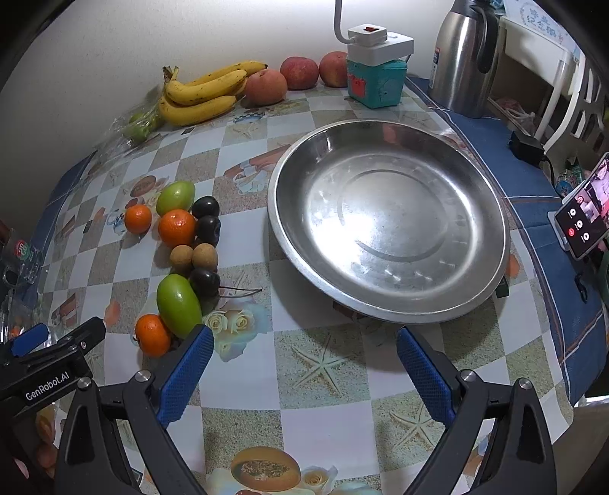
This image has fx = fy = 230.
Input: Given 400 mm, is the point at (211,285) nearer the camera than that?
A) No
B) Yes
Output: B)
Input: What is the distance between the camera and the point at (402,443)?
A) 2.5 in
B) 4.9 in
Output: B)
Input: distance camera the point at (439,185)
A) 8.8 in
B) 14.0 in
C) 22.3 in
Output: A)
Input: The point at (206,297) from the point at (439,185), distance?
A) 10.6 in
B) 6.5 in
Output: A)
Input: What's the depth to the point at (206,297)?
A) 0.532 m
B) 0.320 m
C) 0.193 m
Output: C)
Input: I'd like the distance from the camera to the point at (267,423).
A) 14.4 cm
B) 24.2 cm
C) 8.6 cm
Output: A)
